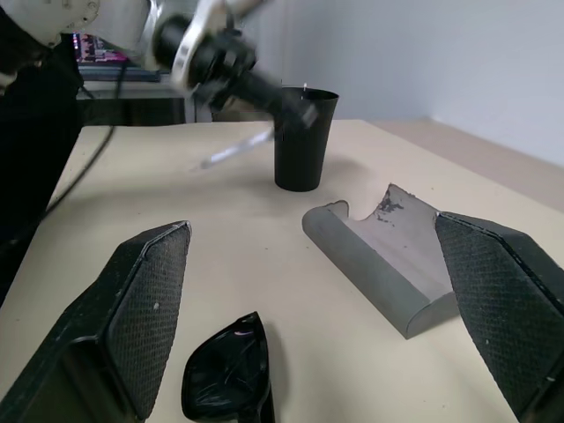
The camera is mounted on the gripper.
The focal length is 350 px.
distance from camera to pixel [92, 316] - 2.3 inches
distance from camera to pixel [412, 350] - 9.3 inches
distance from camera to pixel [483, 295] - 3.0 inches
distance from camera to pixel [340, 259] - 11.8 inches
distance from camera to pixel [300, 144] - 16.0 inches
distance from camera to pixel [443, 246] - 3.8 inches
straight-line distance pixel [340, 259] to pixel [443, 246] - 8.1 inches
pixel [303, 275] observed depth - 11.8 inches
